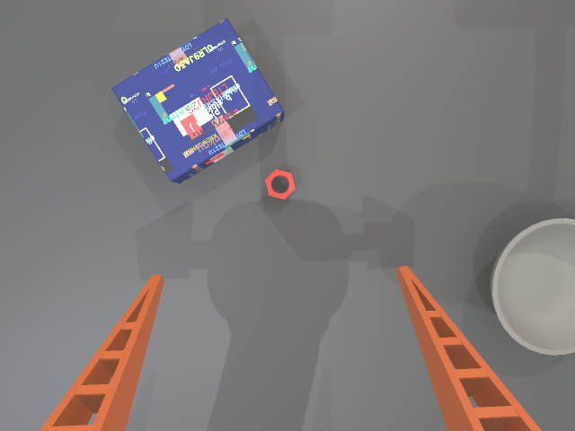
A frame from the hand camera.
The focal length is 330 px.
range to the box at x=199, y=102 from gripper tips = 11 cm
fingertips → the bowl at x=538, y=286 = 18 cm
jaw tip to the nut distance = 8 cm
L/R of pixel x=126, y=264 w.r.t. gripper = Left
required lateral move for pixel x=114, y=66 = Left
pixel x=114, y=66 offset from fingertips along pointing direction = 12 cm
